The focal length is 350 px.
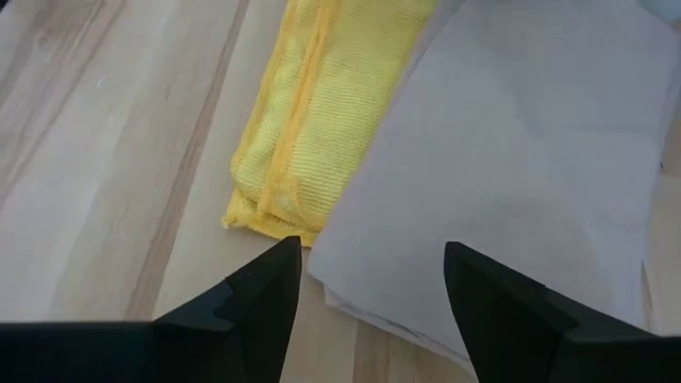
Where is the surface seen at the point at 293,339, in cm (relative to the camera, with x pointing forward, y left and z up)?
(14.0, 2.0, -6.0)

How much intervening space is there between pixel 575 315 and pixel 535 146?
13.5 centimetres

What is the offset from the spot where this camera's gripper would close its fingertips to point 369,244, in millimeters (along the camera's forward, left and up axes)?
(43, -2, -4)

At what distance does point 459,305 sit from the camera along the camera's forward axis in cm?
9.3

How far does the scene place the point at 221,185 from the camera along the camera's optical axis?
0.535ft

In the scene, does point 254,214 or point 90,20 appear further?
point 90,20

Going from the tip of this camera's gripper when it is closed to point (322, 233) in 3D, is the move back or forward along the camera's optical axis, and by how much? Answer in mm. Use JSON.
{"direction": "forward", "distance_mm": 43}

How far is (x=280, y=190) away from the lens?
0.16 metres

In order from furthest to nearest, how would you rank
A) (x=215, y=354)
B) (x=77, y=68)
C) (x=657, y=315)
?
(x=77, y=68)
(x=657, y=315)
(x=215, y=354)

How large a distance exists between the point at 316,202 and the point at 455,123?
0.08 meters

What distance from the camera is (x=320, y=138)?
6.66 inches

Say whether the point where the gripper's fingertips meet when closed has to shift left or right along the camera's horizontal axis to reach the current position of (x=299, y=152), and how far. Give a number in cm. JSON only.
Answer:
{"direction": "left", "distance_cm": 3.1}

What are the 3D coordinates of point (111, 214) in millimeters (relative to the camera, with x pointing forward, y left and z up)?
(155, 105, -10)

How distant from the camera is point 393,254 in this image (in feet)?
0.49

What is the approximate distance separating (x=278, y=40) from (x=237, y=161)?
0.257 feet

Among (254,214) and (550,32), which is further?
(550,32)

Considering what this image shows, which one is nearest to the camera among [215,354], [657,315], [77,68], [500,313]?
[215,354]

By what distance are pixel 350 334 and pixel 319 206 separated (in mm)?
56

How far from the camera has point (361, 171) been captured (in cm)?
16.4

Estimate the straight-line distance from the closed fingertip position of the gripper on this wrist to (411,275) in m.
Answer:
0.05

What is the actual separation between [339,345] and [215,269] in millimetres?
62

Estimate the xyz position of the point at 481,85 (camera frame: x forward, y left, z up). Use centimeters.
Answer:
(18.6, -7.6, 5.8)

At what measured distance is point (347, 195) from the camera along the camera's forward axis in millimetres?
159

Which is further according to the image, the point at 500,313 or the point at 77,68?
the point at 77,68

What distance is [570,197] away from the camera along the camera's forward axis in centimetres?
16.5

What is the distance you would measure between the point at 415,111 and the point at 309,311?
0.11 metres

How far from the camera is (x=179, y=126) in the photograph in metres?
0.17
